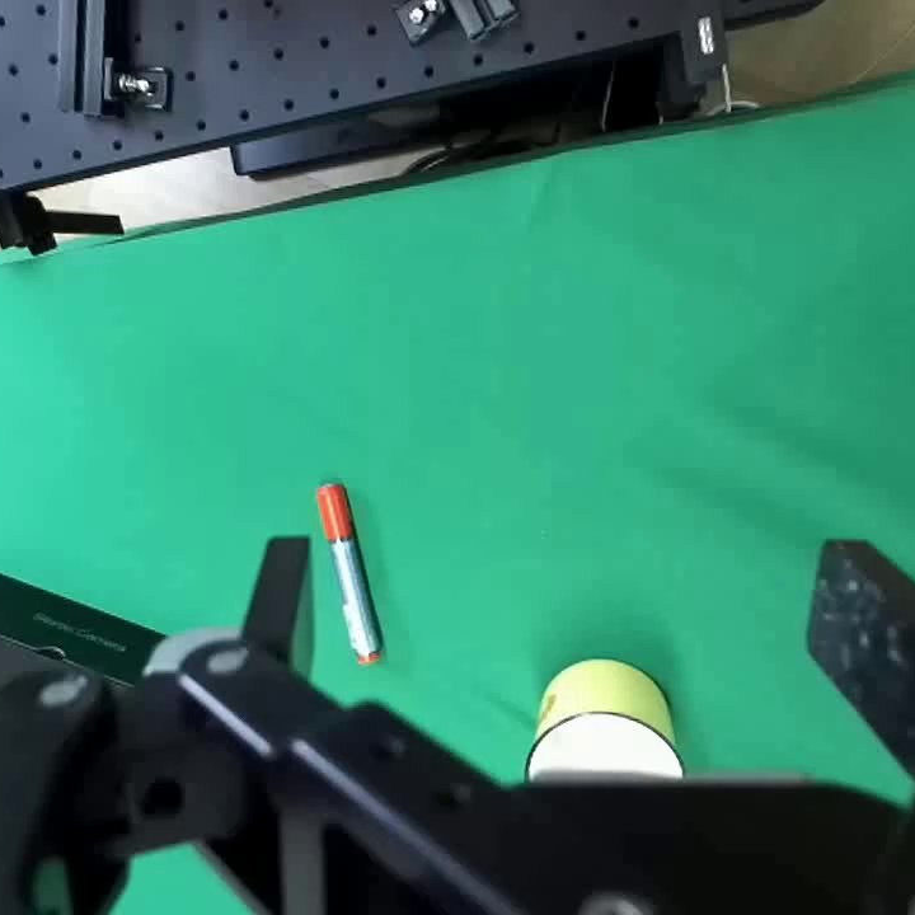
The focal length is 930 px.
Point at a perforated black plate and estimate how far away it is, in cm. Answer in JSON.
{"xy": [278, 61], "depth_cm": 57.6}
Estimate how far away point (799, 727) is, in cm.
61.9
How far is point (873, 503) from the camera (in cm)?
57.2
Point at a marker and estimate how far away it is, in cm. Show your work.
Location: (329, 497)
Edge pixels: (328, 484), (371, 664)
Span in the image = sqrt((371 - 328)**2 + (664 - 484)**2) = 185 px
Physical span ~ 13.1 cm
Distance = focal length * physical span / span in the image = 930 * 13.1 / 185 = 65.9 cm
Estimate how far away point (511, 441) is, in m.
0.609
